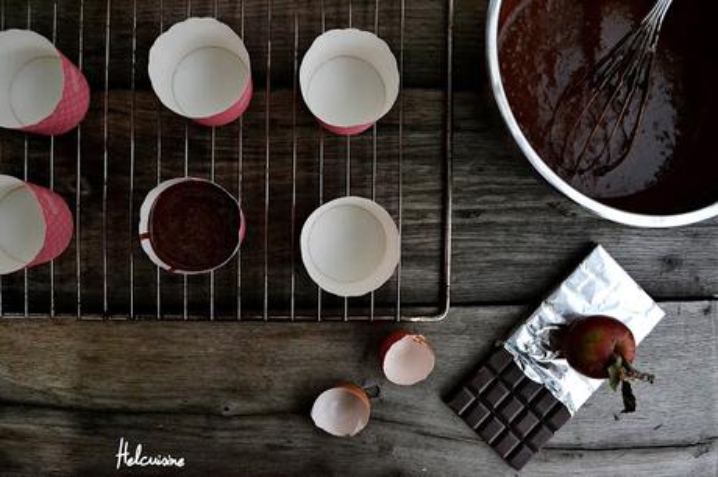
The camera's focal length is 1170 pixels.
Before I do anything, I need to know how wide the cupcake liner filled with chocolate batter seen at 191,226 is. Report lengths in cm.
7.0 centimetres

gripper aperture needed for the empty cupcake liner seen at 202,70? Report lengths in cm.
6.9 centimetres

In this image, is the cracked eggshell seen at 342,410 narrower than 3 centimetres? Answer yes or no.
no

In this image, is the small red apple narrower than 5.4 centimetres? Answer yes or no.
yes

